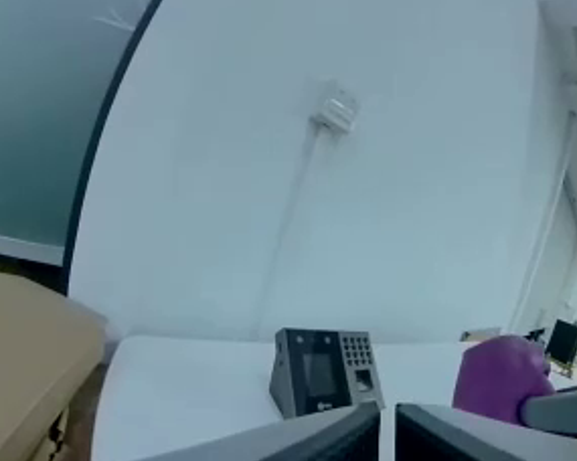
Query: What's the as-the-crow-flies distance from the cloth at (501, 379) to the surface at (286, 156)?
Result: roughly 20.8 in
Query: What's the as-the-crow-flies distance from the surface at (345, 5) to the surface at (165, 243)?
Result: roughly 23.3 in
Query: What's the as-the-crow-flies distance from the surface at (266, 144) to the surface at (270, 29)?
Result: roughly 8.4 in
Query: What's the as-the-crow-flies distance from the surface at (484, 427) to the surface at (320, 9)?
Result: roughly 28.1 in
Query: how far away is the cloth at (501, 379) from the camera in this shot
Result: roughly 7.3 in
